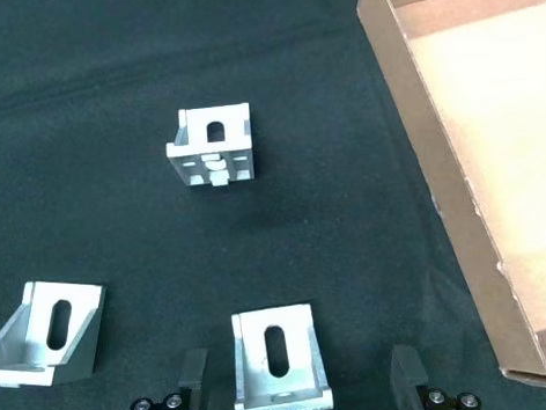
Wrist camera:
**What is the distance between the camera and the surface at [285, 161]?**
227 millimeters

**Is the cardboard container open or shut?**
Open

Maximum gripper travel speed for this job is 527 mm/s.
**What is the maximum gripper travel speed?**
527 mm/s

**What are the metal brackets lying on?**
A dark cloth-like surface

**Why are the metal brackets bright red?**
They aren't; they're silver

